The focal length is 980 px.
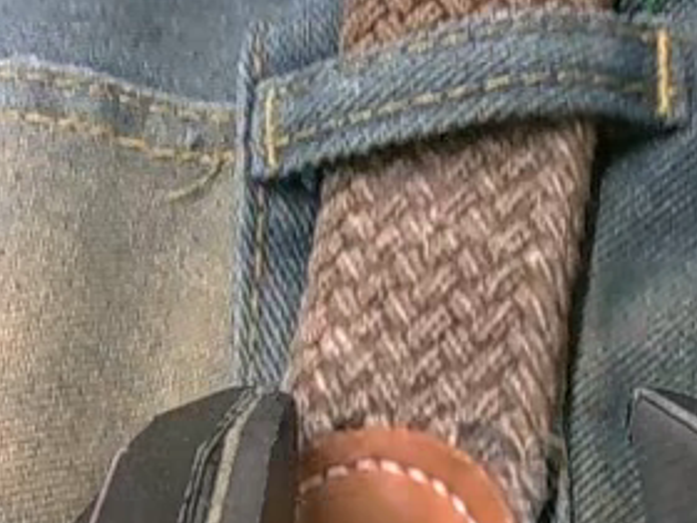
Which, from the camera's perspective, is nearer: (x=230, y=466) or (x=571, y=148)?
(x=230, y=466)

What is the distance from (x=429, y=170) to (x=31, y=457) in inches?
2.22

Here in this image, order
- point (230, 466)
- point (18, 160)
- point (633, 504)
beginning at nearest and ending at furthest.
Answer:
point (230, 466)
point (633, 504)
point (18, 160)

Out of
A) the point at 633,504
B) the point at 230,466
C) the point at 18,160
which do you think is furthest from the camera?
the point at 18,160

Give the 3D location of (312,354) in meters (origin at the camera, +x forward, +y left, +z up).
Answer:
(0.107, 0.004, -0.010)

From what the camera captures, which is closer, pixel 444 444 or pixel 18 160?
pixel 444 444

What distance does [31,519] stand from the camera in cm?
10.9

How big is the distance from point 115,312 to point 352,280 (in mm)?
32

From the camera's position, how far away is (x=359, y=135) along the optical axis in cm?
11.5

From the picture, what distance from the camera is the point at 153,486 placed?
0.233ft

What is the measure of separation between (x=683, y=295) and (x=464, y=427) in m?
0.030

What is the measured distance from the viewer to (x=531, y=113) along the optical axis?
110mm

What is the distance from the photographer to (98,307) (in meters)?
0.123

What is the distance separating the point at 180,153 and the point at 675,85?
63mm

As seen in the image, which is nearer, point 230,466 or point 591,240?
point 230,466

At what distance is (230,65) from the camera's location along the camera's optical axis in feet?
0.454

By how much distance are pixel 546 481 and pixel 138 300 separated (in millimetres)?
56

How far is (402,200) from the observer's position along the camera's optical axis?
4.46 inches

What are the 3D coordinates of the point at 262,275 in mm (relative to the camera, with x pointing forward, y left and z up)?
(120, 10, -2)

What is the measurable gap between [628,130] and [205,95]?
0.057 metres

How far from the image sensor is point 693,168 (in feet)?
0.362

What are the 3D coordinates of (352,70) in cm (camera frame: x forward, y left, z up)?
(11.8, -0.1, 2.2)

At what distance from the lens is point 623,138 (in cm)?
11.4
